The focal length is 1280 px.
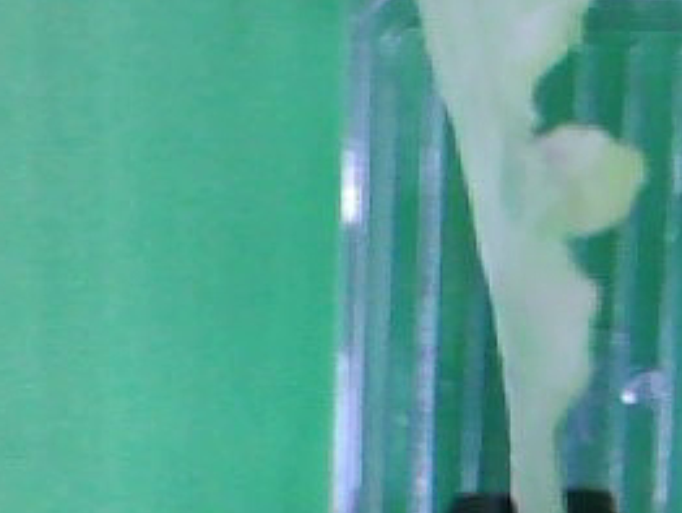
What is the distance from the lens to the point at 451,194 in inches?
11.10

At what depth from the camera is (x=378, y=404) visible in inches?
11.30

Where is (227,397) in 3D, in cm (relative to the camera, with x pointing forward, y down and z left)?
(28.9, 3.1, 2.4)

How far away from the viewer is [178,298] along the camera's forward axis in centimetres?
28.6

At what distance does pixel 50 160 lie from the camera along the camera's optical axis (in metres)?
0.283

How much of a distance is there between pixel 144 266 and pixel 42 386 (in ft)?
0.111

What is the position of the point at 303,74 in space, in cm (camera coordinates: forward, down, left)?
(27.9, -3.9, 0.8)

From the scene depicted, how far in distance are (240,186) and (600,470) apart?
10.3cm

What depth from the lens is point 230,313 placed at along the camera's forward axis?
0.287m

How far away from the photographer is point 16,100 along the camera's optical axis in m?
0.281

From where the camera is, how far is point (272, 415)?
28.9cm

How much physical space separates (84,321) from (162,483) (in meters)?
0.039

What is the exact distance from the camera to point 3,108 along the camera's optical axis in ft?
0.924

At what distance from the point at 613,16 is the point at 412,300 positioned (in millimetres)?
76

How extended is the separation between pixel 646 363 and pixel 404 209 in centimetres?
6.5

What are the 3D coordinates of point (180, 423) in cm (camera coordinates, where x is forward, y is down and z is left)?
(29.0, 3.7, 3.5)

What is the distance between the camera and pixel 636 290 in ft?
0.927

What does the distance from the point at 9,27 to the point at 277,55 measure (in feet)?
0.179
